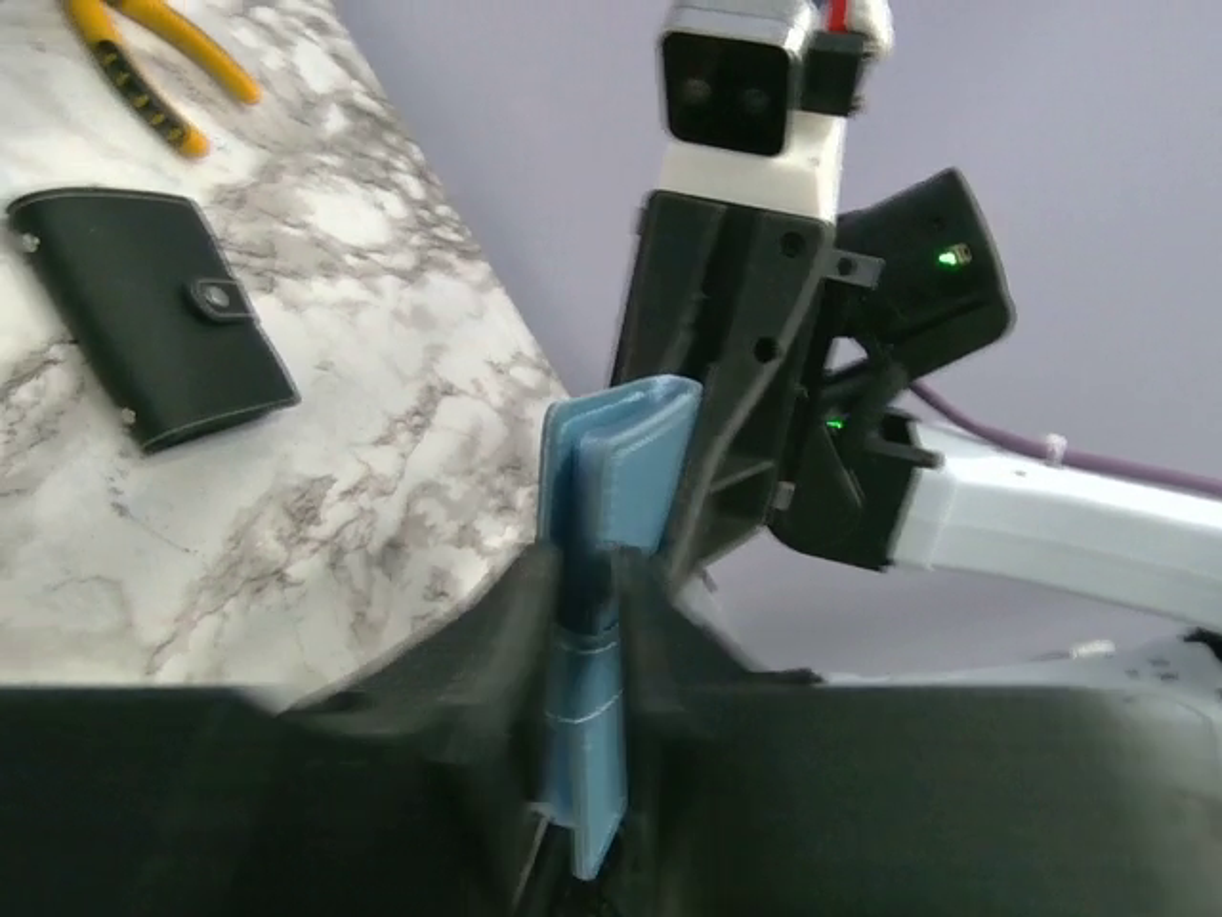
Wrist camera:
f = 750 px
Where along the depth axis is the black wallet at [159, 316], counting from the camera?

roughly 11.9 inches

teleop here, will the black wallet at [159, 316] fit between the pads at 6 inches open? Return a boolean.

true

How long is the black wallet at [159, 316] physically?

roughly 4.2 inches

